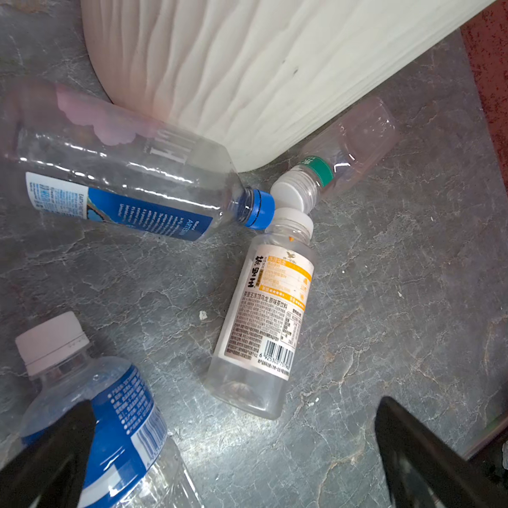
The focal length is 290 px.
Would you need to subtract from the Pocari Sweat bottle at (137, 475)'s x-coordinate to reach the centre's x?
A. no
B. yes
A
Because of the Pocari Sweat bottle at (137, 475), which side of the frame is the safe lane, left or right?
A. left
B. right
B
